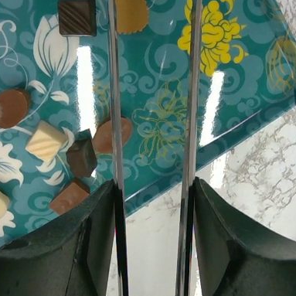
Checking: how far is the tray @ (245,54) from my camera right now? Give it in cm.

24.4 cm

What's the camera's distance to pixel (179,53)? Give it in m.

0.242 m

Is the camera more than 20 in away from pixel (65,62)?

No

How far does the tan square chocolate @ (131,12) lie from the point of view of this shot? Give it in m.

0.213 m

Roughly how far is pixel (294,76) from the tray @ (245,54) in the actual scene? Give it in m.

0.048 m

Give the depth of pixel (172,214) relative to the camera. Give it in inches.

12.1 in

